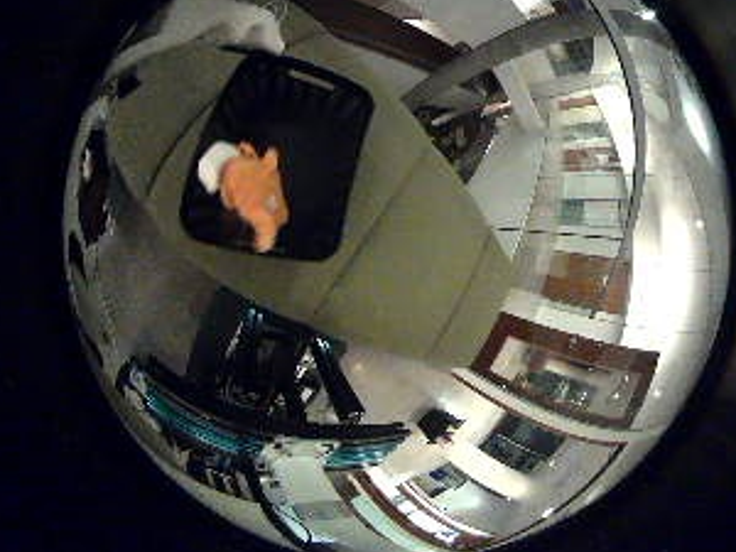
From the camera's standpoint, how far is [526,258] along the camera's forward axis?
1.914 meters

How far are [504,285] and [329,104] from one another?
1349 mm

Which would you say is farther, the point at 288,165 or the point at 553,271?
the point at 553,271

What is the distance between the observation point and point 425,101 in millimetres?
3275

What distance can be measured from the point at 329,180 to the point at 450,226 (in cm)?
49.5

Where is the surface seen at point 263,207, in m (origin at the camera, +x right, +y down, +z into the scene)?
(-0.159, -0.093, 0.244)

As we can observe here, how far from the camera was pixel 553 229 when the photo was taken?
1.689m

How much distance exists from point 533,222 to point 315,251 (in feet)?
10.184

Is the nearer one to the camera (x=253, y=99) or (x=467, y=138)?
(x=253, y=99)

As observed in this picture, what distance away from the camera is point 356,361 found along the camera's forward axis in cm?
124.9

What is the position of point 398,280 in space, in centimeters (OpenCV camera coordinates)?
(10.3, 1.9, 62.2)

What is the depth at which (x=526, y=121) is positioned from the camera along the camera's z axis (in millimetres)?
2277

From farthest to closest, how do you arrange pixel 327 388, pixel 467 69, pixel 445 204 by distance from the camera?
pixel 467 69, pixel 445 204, pixel 327 388

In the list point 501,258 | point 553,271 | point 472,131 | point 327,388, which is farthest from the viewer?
point 472,131

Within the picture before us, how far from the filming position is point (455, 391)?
208.9 centimetres

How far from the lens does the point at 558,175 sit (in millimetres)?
1743

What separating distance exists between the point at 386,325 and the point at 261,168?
0.586 metres

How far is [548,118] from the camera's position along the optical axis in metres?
1.927

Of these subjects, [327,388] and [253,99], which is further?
[327,388]

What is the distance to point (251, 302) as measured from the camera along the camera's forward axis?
1.777 ft

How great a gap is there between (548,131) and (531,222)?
3024mm

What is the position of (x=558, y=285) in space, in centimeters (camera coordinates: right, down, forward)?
(218.0, 27.6, 147.2)

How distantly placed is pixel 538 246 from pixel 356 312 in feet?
8.707
